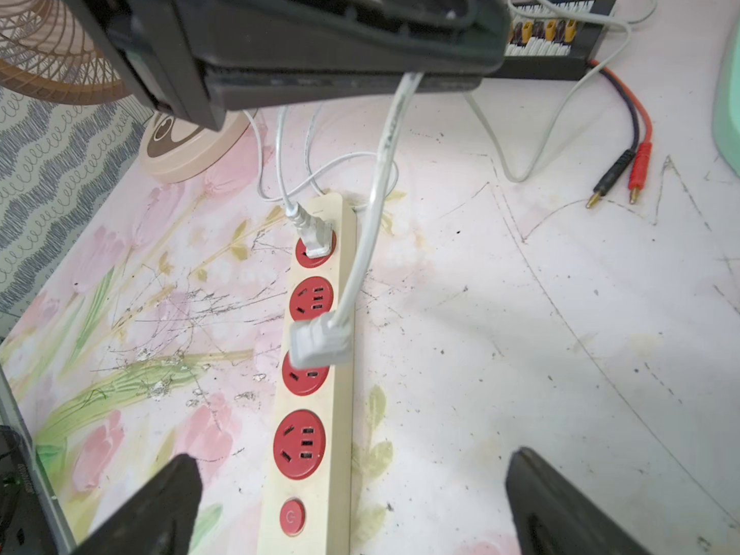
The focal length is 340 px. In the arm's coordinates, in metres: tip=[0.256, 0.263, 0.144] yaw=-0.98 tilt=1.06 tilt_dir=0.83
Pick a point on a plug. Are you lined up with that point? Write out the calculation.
Plug: at (315, 230)
Spot straight below the gripper: (439, 485)
Error right in the picture ≈ -0.059 m
Error up in the picture ≈ 0.148 m
Picture right, in the arm's axes = (cos(yaw), sin(yaw)) = (cos(-0.98), sin(-0.98)) = (0.557, -0.830)
Picture up, in the arm's axes = (-sin(yaw), cos(yaw)) = (0.830, 0.557)
Move = error right · picture right + error up · picture up = -0.059 · (0.557, -0.830) + 0.148 · (0.830, 0.557) = (0.090, 0.131) m
Target = tip + move = (0.256, 0.263) + (0.090, 0.131) = (0.346, 0.394) m
Distance to move = √(0.090² + 0.131²) = 0.159 m
Lined up (within 0.02 m)? 0.159 ≥ 0.02, so no
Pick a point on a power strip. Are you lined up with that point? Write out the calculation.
Power strip: at (305, 523)
Spot straight below the gripper: (439, 485)
Error right in the picture ≈ -0.073 m
Error up in the picture ≈ -0.017 m
Picture right, in the arm's axes = (cos(yaw), sin(yaw)) = (cos(-0.98), sin(-0.98)) = (0.557, -0.830)
Picture up, in the arm's axes = (-sin(yaw), cos(yaw)) = (0.830, 0.557)
Move = error right · picture right + error up · picture up = -0.073 · (0.557, -0.830) + (-0.017) · (0.830, 0.557) = (-0.055, 0.051) m
Target = tip + move = (0.256, 0.263) + (-0.055, 0.051) = (0.201, 0.314) m
Distance to move = √((-0.055)² + 0.051²) = 0.075 m
Lined up (within 0.02 m)? 0.075 ≥ 0.02, so no
